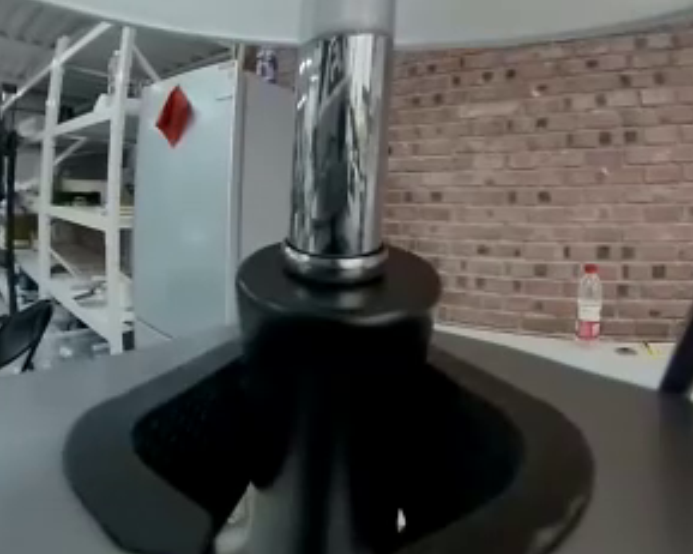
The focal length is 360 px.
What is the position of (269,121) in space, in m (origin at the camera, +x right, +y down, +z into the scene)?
(-0.229, -0.446, 0.977)

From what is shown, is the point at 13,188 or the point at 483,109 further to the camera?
the point at 13,188

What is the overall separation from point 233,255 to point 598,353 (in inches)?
38.79

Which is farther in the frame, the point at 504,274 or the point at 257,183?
the point at 504,274

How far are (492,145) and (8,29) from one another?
16.195 feet

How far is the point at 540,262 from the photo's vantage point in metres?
1.107

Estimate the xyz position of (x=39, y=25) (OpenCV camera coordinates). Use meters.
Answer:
(-3.354, -2.367, 2.464)

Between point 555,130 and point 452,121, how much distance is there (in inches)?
13.54

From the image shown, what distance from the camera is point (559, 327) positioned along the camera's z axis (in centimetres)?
112.3

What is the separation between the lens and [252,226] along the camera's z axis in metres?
1.009

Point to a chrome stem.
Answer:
(336, 109)

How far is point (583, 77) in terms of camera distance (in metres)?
0.893

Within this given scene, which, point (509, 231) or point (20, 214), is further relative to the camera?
point (20, 214)

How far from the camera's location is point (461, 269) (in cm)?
123.9

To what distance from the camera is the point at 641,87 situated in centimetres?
81.9

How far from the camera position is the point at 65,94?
80.78 inches

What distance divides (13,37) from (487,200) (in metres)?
5.131

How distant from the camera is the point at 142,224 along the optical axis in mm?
1130
